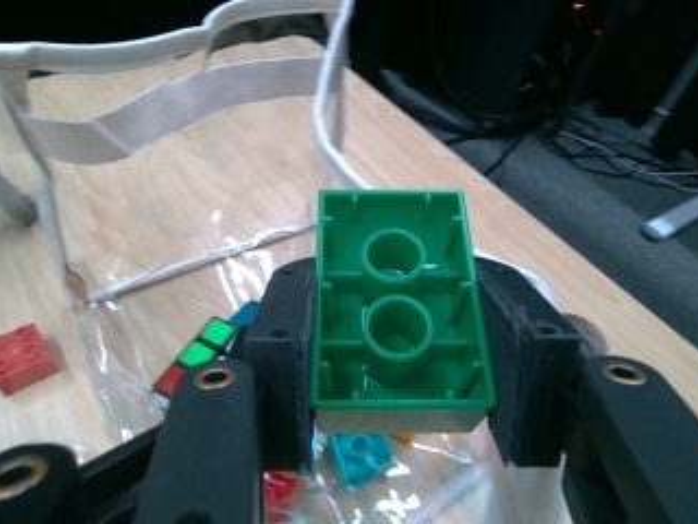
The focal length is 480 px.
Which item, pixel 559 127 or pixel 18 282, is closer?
pixel 18 282

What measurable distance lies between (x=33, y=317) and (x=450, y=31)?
5.364ft

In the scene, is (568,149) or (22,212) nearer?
(22,212)

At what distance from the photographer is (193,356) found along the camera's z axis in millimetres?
265

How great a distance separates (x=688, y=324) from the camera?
1314 millimetres

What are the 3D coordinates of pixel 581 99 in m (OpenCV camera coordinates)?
(1.030, -0.720, 2.085)

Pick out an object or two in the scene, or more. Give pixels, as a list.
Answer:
- green brick (398, 313)

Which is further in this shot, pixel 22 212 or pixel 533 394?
pixel 22 212

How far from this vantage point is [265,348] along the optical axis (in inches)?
2.68

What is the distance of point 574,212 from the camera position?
5.179 ft

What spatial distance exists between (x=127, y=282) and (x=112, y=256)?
0.04m

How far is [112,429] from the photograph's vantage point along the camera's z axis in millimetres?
289

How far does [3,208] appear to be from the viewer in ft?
1.25

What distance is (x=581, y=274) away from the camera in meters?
0.44

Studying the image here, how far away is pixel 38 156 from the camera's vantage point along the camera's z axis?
22.1 cm

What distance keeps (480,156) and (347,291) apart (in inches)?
68.36

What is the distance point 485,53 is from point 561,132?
518mm

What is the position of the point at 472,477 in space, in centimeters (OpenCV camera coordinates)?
(7.7, 13.5, 29.6)
